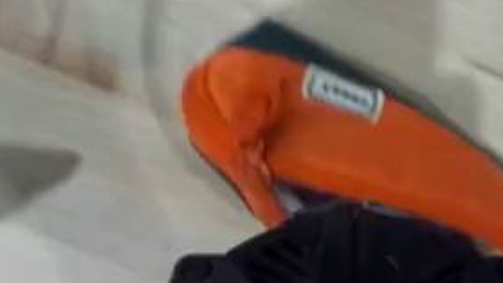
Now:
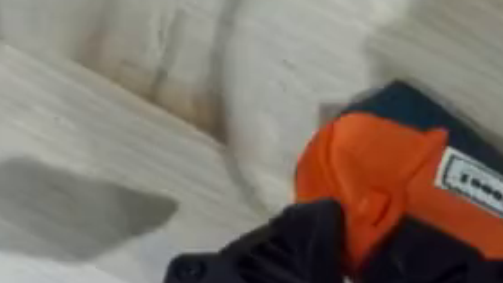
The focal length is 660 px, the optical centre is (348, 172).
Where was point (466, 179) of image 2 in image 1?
[327, 89]
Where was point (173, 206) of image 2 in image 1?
[76, 158]
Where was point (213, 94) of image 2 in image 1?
[104, 52]
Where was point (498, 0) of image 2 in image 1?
out of view
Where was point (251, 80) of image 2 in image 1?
[135, 35]
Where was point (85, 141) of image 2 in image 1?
out of view
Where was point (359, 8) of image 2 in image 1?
out of view
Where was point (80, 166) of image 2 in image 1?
out of view
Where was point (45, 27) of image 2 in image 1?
out of view
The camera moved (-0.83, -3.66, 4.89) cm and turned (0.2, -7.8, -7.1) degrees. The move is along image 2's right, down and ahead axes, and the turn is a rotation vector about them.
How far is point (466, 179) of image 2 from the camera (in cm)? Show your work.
In image 1: (327, 89)
Lens distortion: small
Without the rotation = (327, 89) rotated by (-0.2, 7.8, 7.1) degrees = (427, 94)
Disparity in y = 94 - 179 = -85 px
Pixels from centre = 94 - 172 = -78 px
Depth = (focal length * move down - pixels from centre * move ahead) / disparity = (660 * (-3.66) - (-78) * 4.89) / (-85) = (-2415.6 - (-381.42)) / (-85) = -2034.18 / (-85) = 23.9 cm
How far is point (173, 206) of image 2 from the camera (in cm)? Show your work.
In image 1: (76, 158)
Lens distortion: small
Without the rotation = (76, 158) rotated by (-0.2, 7.8, 7.1) degrees = (179, 134)
Disparity in y = 134 - 206 = -72 px
Pixels from centre = 134 - 172 = -38 px
Depth = (focal length * move down - pixels from centre * move ahead) / disparity = (660 * (-3.66) - (-38) * 4.89) / (-72) = (-2415.6 - (-185.82)) / (-72) = -2229.78 / (-72) = 31.0 cm
